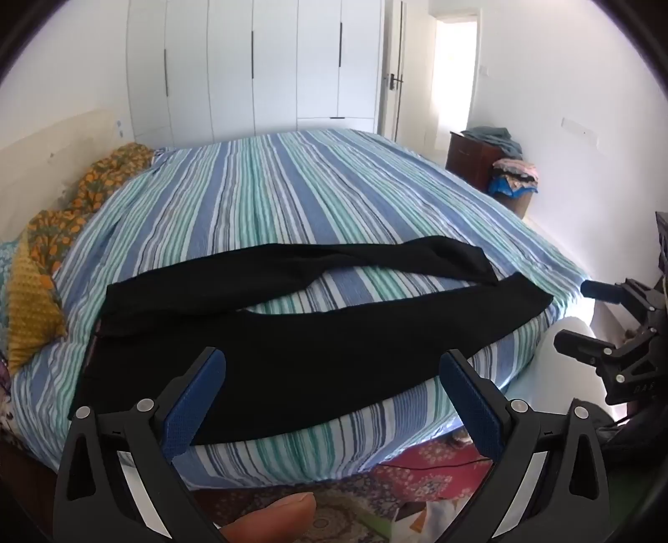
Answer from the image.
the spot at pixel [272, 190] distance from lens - 77.8 centimeters.
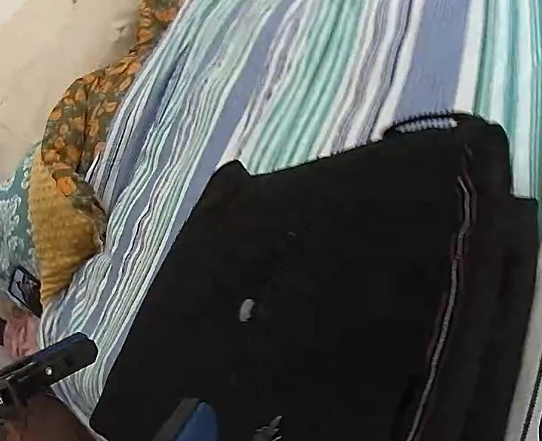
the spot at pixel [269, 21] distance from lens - 64.5 centimeters.
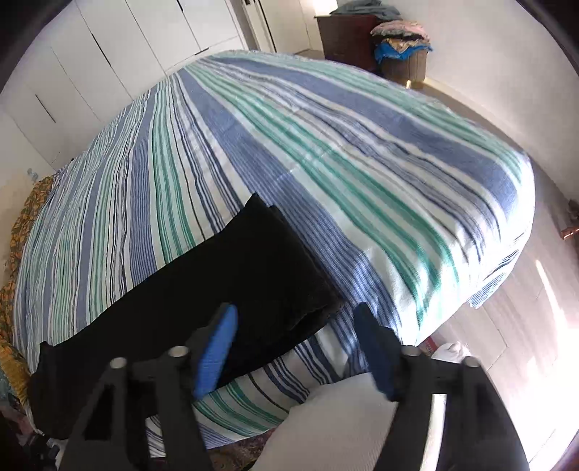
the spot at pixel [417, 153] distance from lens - 20.8 centimeters.
